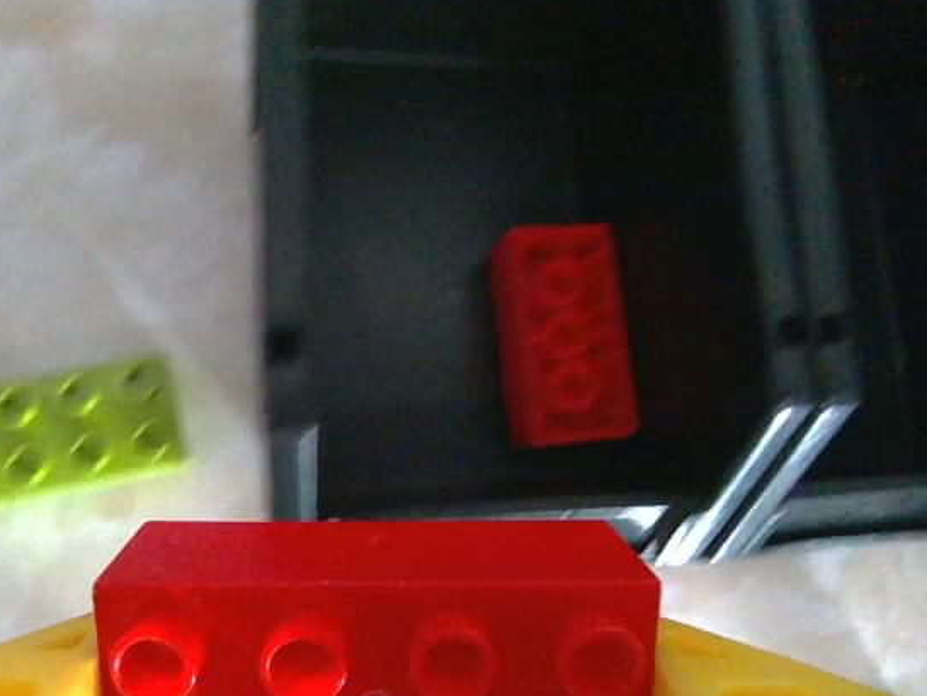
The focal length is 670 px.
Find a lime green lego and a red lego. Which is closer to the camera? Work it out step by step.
Lime green lego: at (11, 441), depth ≈ 17.3 cm
Red lego: at (320, 664), depth ≈ 7.3 cm
Compare the depths: 7.3 < 17.3
Closer to the camera: red lego
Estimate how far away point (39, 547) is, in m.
0.190
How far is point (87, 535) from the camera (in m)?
0.193
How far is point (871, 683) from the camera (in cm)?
22.8
